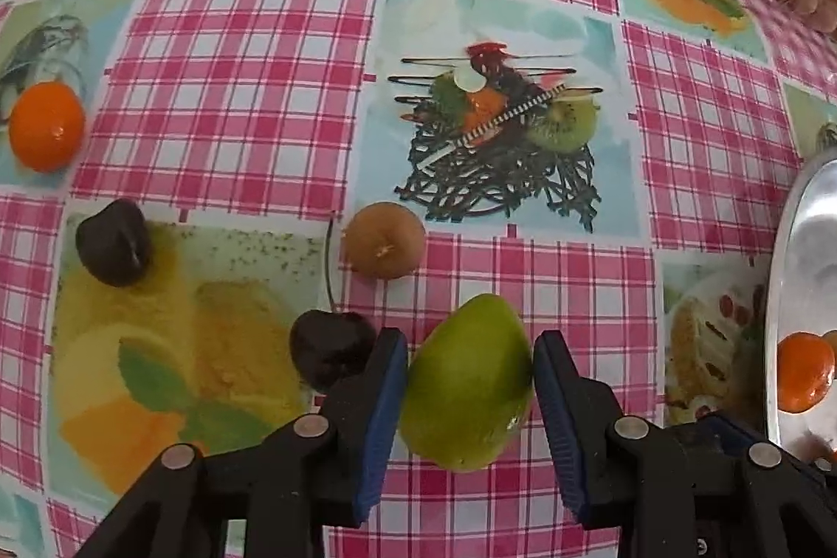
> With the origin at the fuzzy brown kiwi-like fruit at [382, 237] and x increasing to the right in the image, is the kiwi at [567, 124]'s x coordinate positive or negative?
positive
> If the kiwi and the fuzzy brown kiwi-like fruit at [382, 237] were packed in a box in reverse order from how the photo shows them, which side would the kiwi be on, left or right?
left
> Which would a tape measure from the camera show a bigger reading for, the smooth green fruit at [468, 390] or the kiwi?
the kiwi
